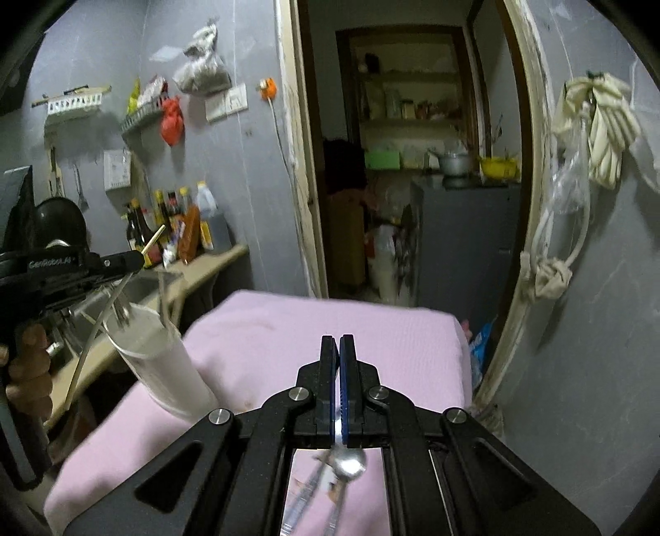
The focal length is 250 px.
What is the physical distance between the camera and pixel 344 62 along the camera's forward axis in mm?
1377

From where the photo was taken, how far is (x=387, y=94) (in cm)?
147.8

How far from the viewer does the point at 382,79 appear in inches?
56.81

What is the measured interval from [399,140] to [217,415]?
2004mm

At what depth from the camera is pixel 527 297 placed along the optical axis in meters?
0.562

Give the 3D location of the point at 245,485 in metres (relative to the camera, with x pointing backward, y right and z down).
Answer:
(-0.040, -0.019, 0.047)

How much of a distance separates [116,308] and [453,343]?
0.520m

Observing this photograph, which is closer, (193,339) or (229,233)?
(193,339)

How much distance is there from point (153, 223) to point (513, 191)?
1.469 metres

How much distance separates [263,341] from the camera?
1.289ft

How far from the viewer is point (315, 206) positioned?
762mm

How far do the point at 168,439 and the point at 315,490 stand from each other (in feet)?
0.665

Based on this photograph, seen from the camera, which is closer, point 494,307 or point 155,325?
point 155,325

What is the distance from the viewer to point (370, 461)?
0.215 meters

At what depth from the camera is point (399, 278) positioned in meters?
1.774

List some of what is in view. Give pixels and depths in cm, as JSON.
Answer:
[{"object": "spoon", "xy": [350, 462], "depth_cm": 21.5}, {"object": "white holder", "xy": [161, 363], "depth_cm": 21.1}]

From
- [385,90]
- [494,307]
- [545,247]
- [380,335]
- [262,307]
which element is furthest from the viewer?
[385,90]

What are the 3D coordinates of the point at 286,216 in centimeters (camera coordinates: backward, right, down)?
(-75.7, -14.1, -18.9)
